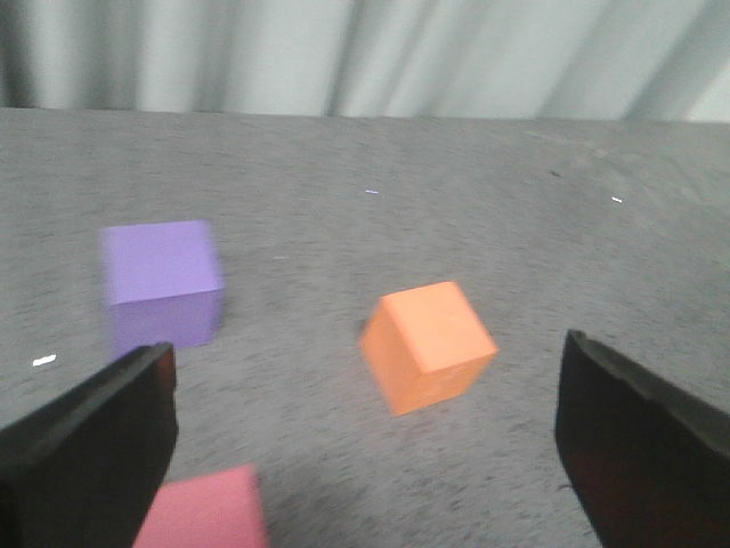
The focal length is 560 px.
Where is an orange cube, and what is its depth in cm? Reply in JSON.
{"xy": [427, 345], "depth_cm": 35.3}
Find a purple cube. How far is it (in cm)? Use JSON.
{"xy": [163, 276], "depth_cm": 33.5}
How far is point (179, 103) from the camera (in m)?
0.55
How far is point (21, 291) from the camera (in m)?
0.37
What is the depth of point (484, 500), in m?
0.36
